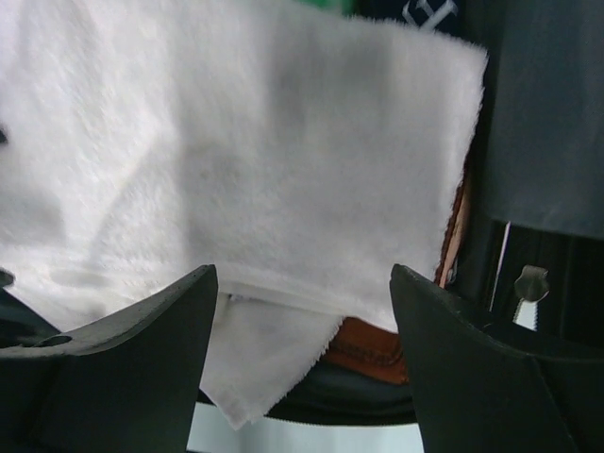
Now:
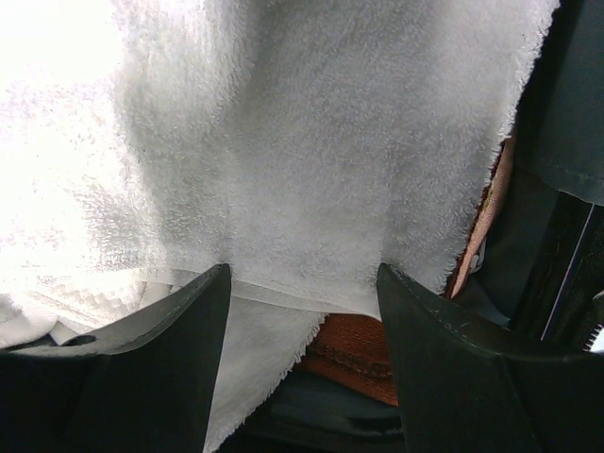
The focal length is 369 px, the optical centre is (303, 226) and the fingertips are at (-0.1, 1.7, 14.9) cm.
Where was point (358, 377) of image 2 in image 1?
[368, 366]
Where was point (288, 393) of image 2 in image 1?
[316, 378]
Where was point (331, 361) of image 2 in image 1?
[348, 354]
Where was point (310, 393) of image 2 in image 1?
[332, 378]
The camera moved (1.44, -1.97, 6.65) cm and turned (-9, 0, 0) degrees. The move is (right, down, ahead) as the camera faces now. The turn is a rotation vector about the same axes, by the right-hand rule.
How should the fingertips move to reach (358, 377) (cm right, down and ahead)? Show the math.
Match in image 1: (368, 366)
Lens distortion: small
With the camera's turn undone = (368, 366) rotated by (9, 0, 0) degrees = (365, 303)
Disparity in y = 303 - 377 = -74 px
Pixels from centre = 303 - 226 = 77 px
Depth = (focal length * move down - pixels from centre * move ahead) / disparity = (369 * (-1.97) - 77 * 6.65) / (-74) = (-726.93 - 512.05) / (-74) = -1238.98 / (-74) = 16.7 cm
Right of the camera = (x - centre x) * depth / focal length = (358 - 303) * 16.7 / 369 = 2.5 cm
Down from the camera = (y - centre y) * depth / focal length = (377 - 226) * 16.7 / 369 = 6.8 cm
Offset = (right, down, depth) - fingertips = (2.5, 6.8, 16.7) - (-0.1, 1.7, 14.9) = (2.6, 5.1, 1.8) cm
Would closing now pinch that exact spot? no
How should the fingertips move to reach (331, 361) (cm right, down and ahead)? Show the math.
Match in image 1: (348, 354)
Lens distortion: small
With the camera's turn undone = (348, 354) rotated by (9, 0, 0) degrees = (346, 292)
Disparity in y = 292 - 361 = -69 px
Pixels from centre = 292 - 226 = 66 px
Depth = (focal length * move down - pixels from centre * move ahead) / disparity = (369 * (-1.97) - 66 * 6.65) / (-69) = (-726.93 - 438.9) / (-69) = -1165.83 / (-69) = 16.9 cm
Right of the camera = (x - centre x) * depth / focal length = (331 - 303) * 16.9 / 369 = 1.3 cm
Down from the camera = (y - centre y) * depth / focal length = (361 - 226) * 16.9 / 369 = 6.2 cm
Offset = (right, down, depth) - fingertips = (1.3, 6.2, 16.9) - (-0.1, 1.7, 14.9) = (1.4, 4.5, 2.0) cm
Would closing now pinch that exact spot? no
